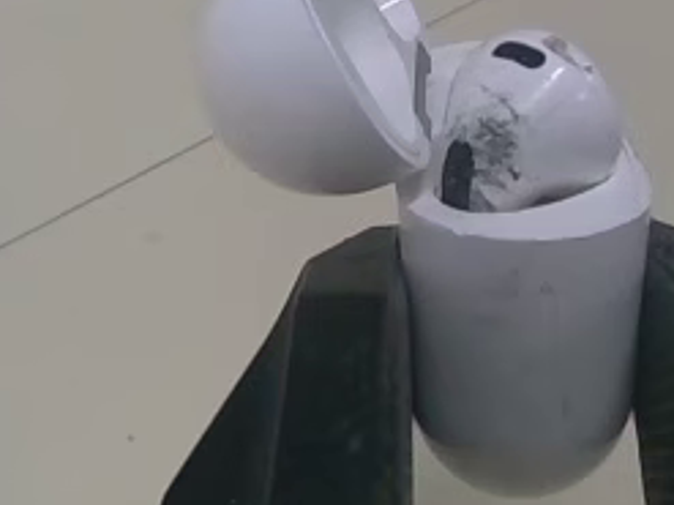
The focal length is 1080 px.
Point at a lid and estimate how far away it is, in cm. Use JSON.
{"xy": [312, 55], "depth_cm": 7.3}
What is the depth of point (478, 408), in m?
0.083
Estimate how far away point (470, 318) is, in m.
0.079
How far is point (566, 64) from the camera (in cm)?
7.9
